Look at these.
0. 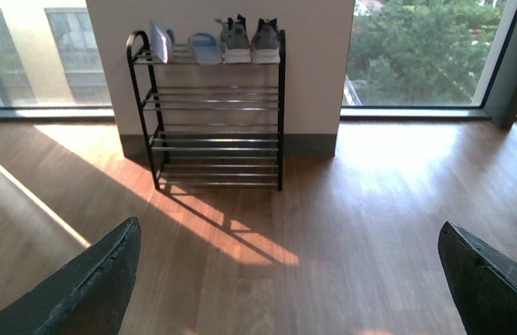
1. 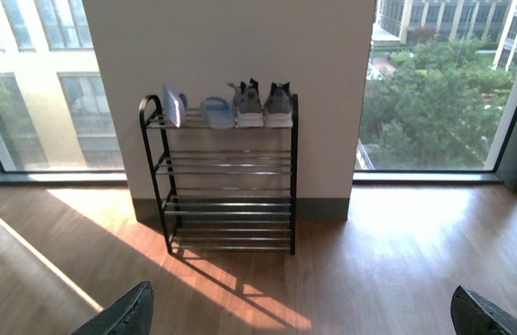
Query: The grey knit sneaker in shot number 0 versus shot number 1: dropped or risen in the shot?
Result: Risen
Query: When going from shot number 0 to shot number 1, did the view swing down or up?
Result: Up
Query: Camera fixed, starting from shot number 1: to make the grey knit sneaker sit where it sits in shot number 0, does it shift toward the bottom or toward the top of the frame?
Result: Toward the top
